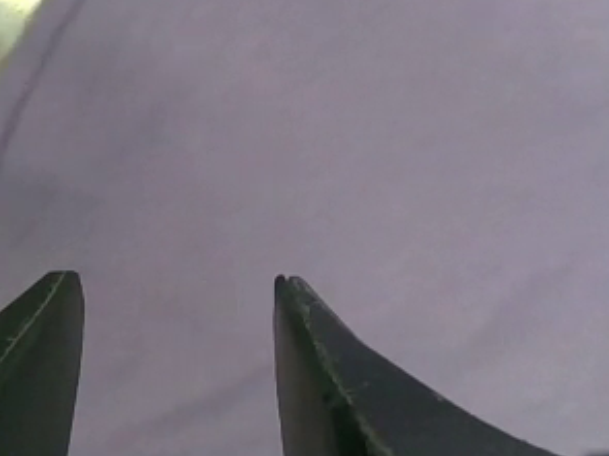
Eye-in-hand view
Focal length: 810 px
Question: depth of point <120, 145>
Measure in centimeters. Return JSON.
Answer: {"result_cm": 21.9}

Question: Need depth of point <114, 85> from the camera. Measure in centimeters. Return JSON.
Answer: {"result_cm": 21.3}

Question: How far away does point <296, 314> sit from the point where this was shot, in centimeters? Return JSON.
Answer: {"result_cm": 12.1}

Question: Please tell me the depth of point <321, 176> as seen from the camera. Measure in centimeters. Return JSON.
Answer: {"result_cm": 25.1}

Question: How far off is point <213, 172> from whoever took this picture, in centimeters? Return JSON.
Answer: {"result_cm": 23.4}

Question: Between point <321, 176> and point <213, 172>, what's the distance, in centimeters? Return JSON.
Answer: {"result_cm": 3.6}

